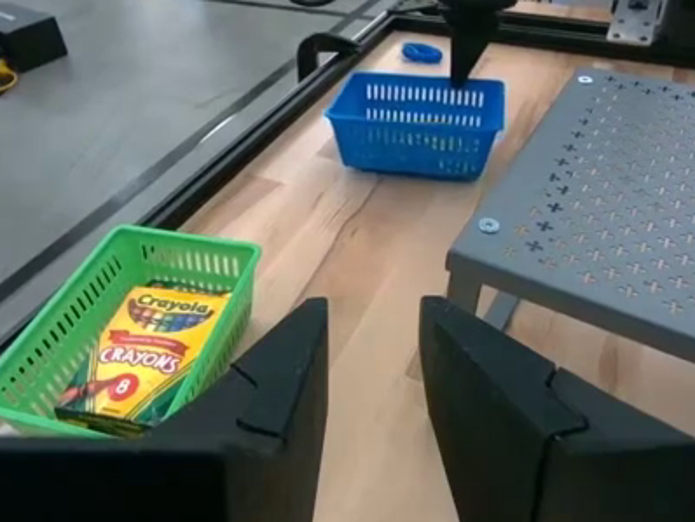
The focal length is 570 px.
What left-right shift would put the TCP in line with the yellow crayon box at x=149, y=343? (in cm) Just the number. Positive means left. 11.9
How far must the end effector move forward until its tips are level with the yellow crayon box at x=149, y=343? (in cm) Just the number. 20.3
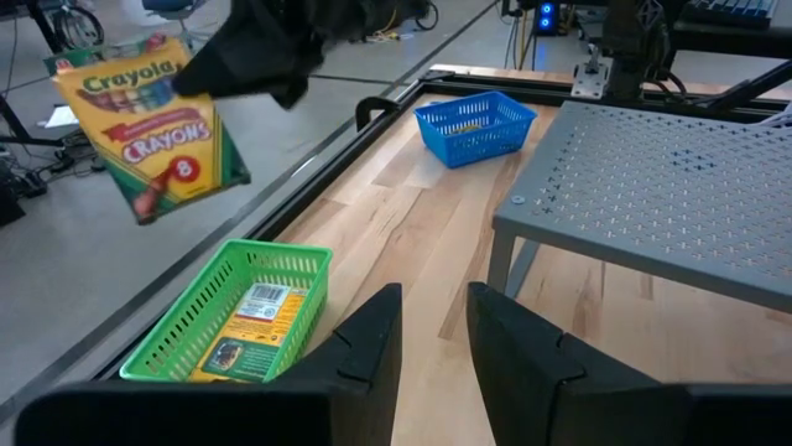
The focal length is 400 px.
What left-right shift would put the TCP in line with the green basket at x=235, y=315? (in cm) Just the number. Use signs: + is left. 16.1
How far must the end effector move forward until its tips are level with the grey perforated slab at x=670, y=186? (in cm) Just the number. 18.1
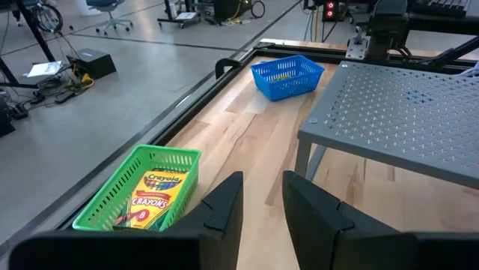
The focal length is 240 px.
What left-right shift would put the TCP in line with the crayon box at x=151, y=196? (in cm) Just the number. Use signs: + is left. 13.8
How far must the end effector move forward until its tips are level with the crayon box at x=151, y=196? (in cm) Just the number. 19.5
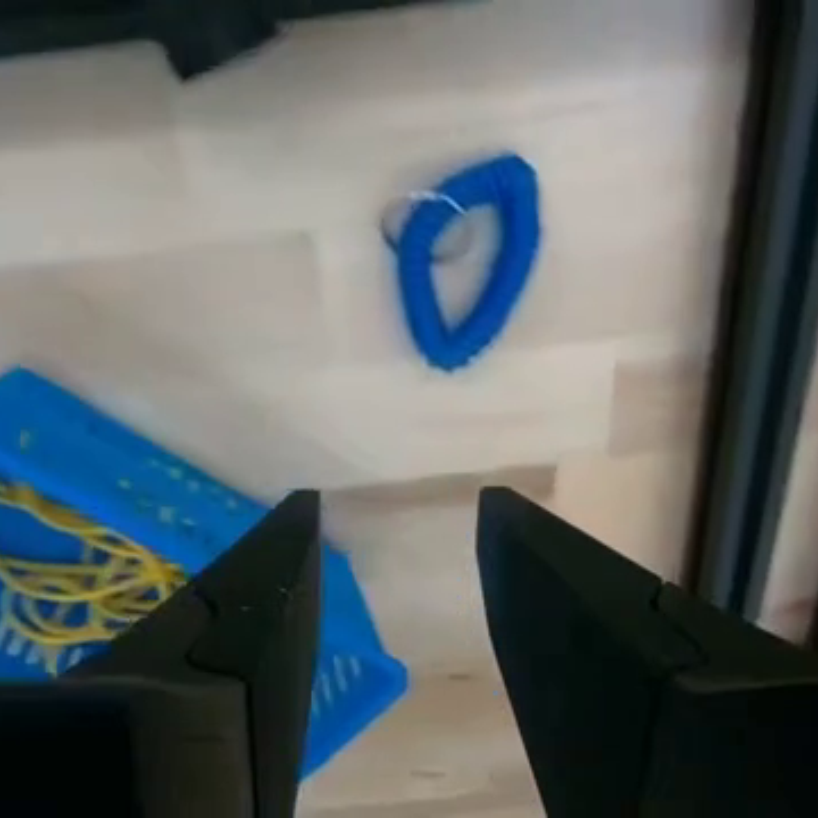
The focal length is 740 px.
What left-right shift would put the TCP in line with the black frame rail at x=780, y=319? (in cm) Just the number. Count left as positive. -11.1
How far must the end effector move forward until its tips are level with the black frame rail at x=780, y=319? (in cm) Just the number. 10.5
